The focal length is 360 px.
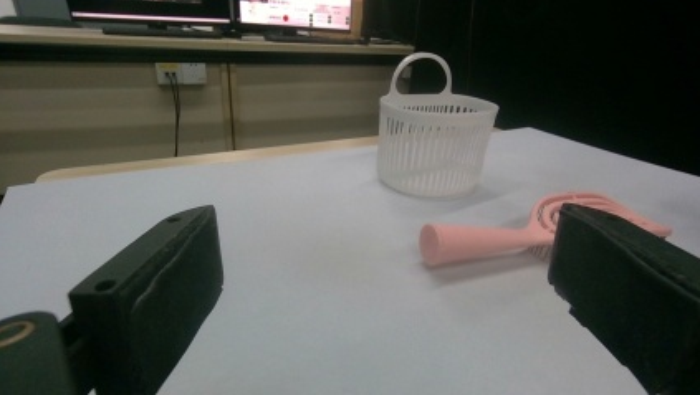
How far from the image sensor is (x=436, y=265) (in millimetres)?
283

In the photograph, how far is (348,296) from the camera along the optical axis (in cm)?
24.5

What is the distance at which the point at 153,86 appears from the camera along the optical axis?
1283 millimetres

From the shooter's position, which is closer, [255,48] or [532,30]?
[532,30]

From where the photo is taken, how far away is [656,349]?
0.210 feet

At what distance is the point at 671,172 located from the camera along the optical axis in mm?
524

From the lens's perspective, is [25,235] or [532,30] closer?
[25,235]

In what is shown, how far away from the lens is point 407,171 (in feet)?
1.254

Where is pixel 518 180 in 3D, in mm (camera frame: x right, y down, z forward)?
(215, -21, 455)

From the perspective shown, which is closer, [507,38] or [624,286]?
[624,286]

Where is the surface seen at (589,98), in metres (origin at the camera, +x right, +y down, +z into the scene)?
(0.660, -0.273, 0.979)

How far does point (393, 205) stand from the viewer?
0.369m

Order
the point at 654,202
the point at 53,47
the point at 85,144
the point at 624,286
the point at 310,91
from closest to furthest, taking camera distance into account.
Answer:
1. the point at 624,286
2. the point at 654,202
3. the point at 53,47
4. the point at 85,144
5. the point at 310,91

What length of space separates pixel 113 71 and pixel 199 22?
53.8cm

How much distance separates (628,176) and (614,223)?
0.532m

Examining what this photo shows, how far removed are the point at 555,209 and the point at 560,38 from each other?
3.245 ft

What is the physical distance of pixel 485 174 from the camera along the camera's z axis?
0.466 m

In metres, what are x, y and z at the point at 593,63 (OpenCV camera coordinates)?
(0.660, -0.364, 0.966)

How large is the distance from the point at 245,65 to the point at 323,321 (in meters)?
1.410

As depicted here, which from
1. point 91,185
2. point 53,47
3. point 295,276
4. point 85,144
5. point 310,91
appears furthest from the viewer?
point 310,91

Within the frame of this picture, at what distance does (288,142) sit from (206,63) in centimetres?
49.1

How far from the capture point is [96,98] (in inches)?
48.01

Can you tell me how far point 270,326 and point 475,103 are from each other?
1.159 ft
